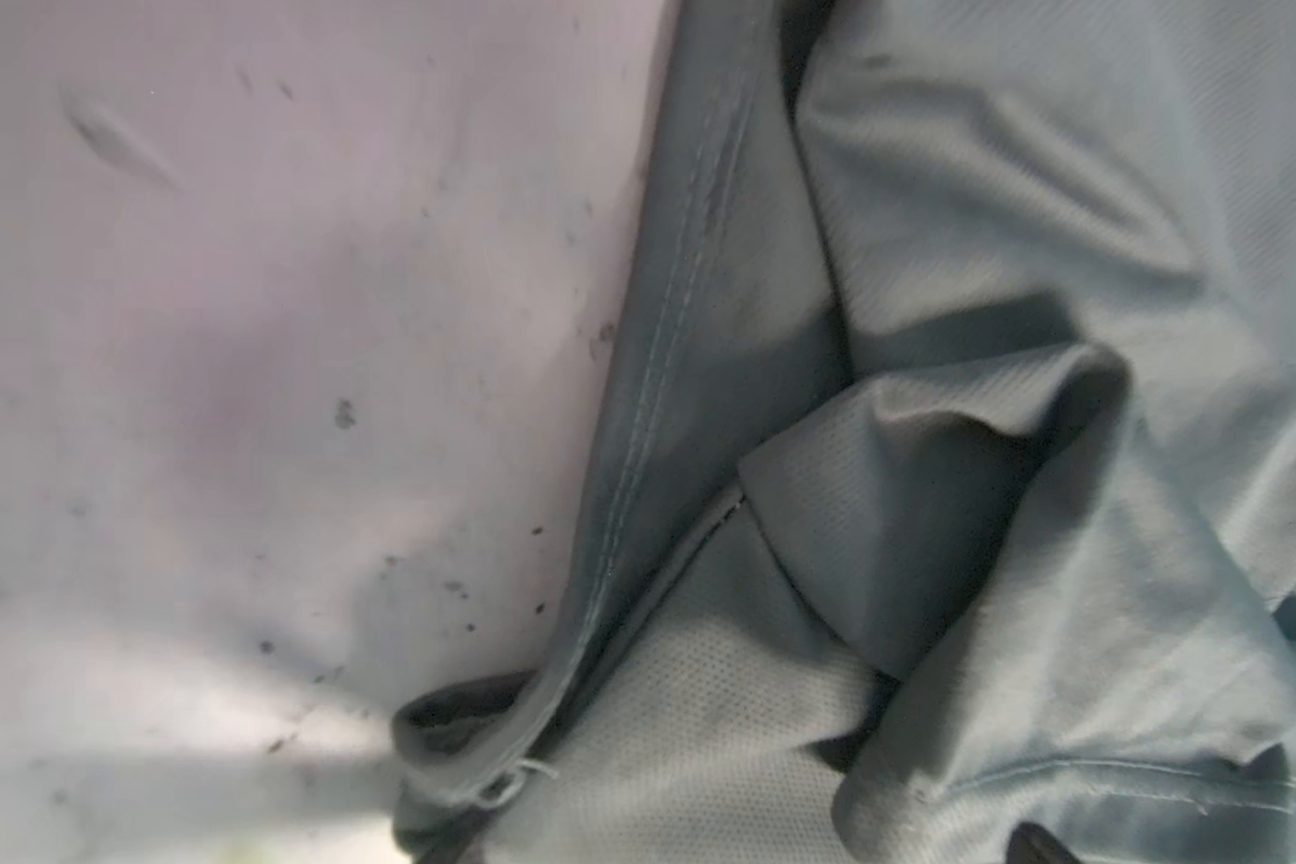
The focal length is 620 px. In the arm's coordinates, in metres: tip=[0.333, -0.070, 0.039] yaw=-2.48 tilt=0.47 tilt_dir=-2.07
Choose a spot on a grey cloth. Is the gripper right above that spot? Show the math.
Grey cloth: at (918, 483)
Spot straight below the gripper: (697, 781)
Error right in the picture ~ 0.040 m
Error up in the picture ~ 0.046 m
Picture right, in the arm's axes = (cos(yaw), sin(yaw)) = (cos(-2.48), sin(-2.48)) = (-0.789, -0.614)
Picture up, in the arm's axes = (-sin(yaw), cos(yaw)) = (0.614, -0.789)
Move = error right * picture right + error up * picture up = 0.040 * (-0.789, -0.614) + 0.046 * (0.614, -0.789) = (-0.003, -0.061) m
Target = tip + move = (0.333, -0.070) + (-0.003, -0.061) = (0.330, -0.131) m
Length of the move = sqrt((-0.003)**2 + (-0.061)**2) = 0.061 m
Lined up (within 0.02 m)? 0.061 >= 0.02, so no
